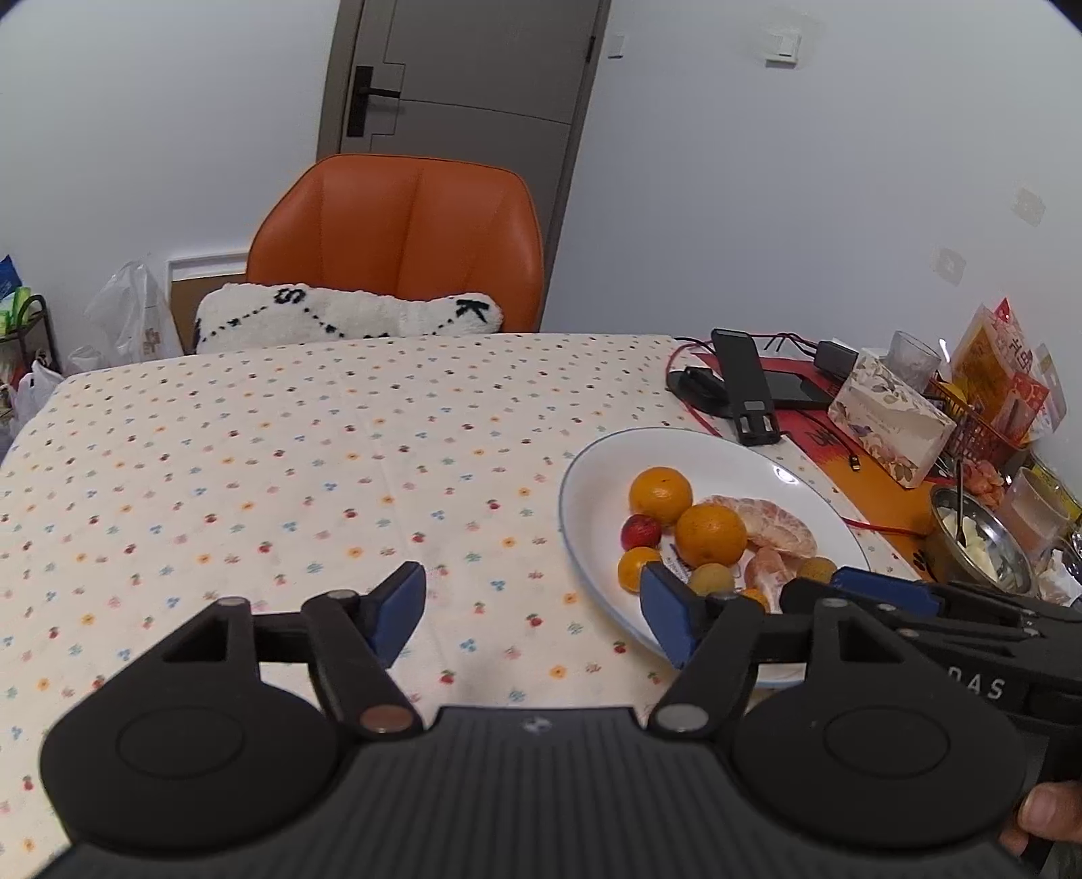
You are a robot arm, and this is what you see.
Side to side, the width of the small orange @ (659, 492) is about 38 millimetres.
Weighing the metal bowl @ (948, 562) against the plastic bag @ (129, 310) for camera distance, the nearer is the metal bowl.
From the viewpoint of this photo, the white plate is 345 millimetres away.
